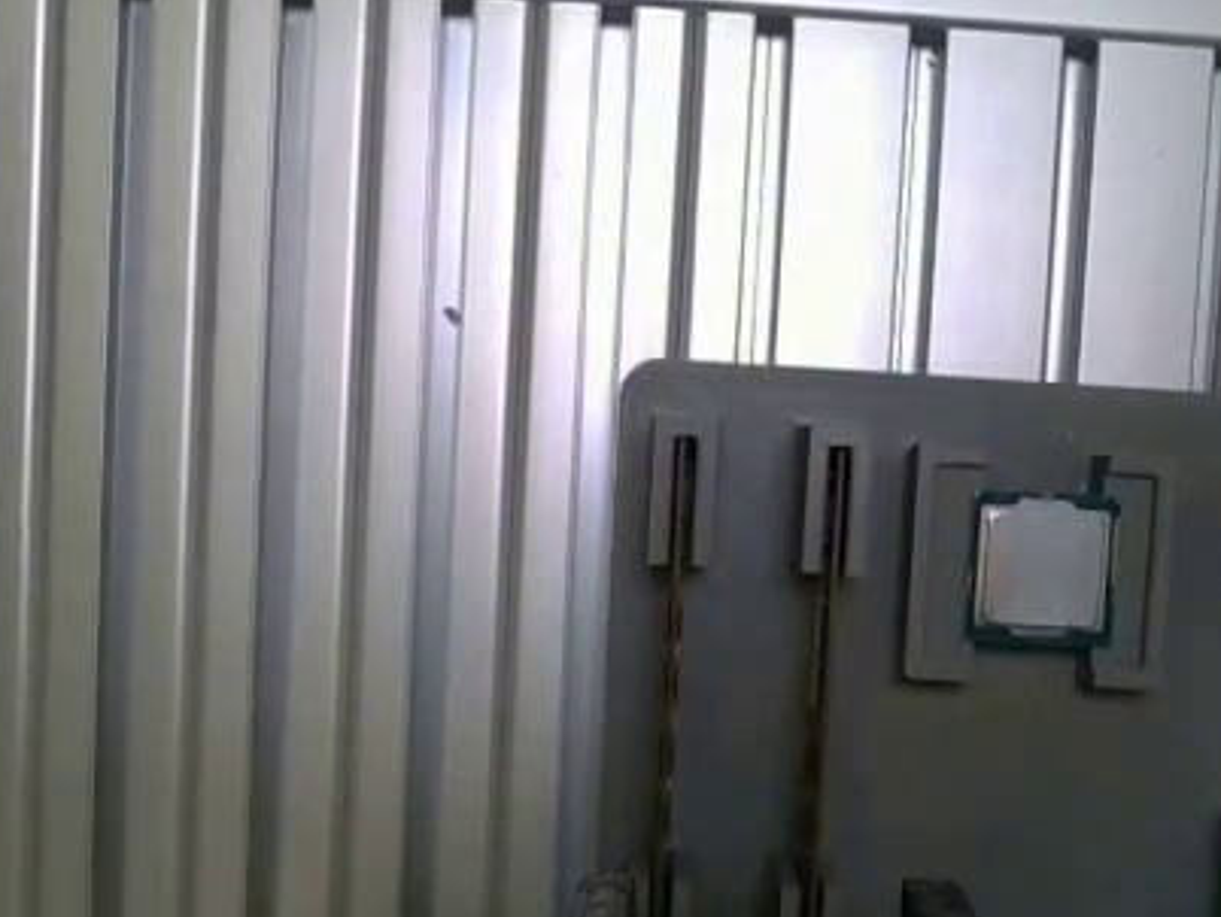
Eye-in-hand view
the square silver processor chip @ [1043, 557] aperture needed:
33 millimetres.
the square silver processor chip @ [1043, 557] distance from viewpoint:
289 millimetres.
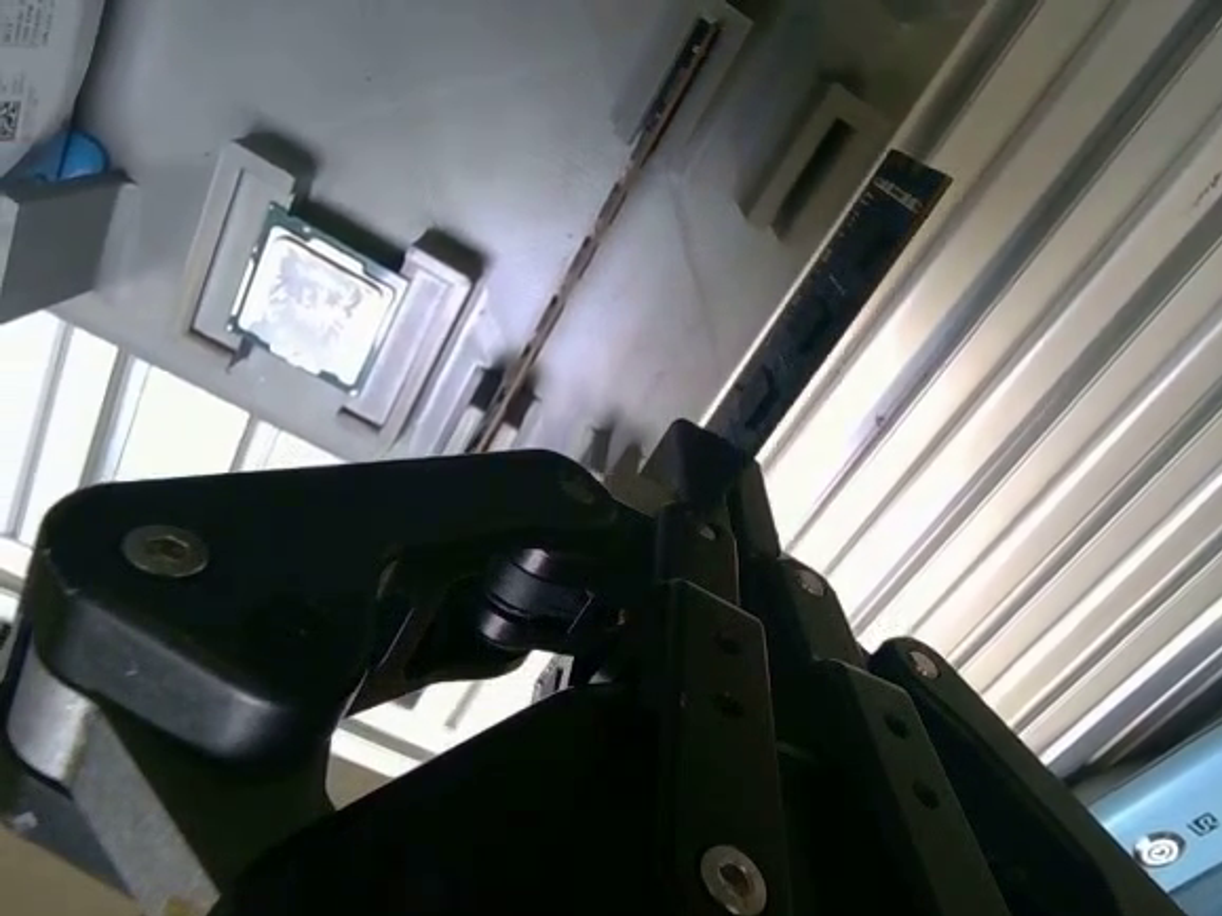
the square silver processor chip @ [317, 304] distance from viewpoint:
213 millimetres.
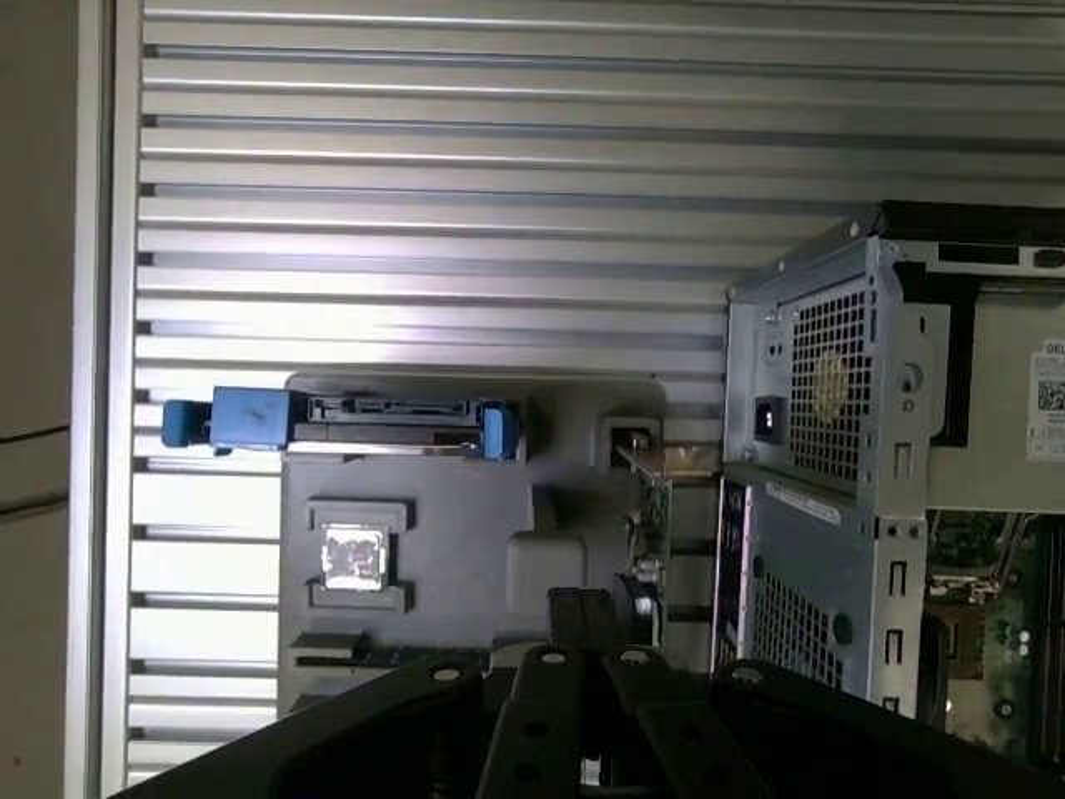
the square silver processor chip @ [353, 550] distance from viewpoint:
361 millimetres.
